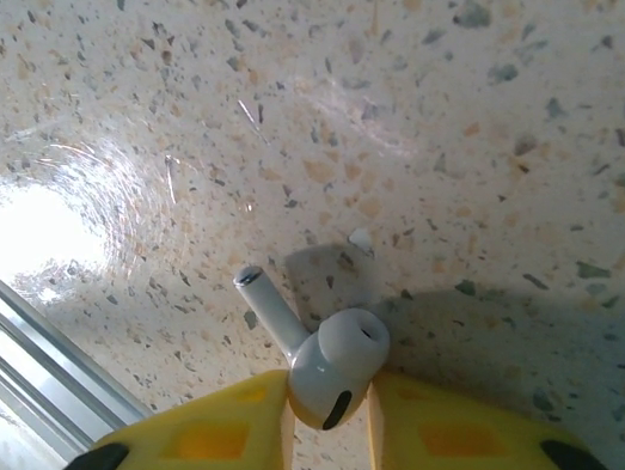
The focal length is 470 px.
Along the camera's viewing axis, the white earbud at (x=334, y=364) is 7.9 cm out.
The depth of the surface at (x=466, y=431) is 7.1 cm.
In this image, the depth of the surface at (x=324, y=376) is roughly 8.0 cm.
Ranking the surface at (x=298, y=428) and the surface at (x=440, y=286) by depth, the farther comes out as the surface at (x=298, y=428).
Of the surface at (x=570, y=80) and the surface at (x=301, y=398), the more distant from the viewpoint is the surface at (x=301, y=398).
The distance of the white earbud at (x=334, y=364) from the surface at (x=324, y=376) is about 0.3 cm.
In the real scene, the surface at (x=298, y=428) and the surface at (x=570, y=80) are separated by 9.2 cm, point to point.
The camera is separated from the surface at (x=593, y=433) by 7.3 cm.
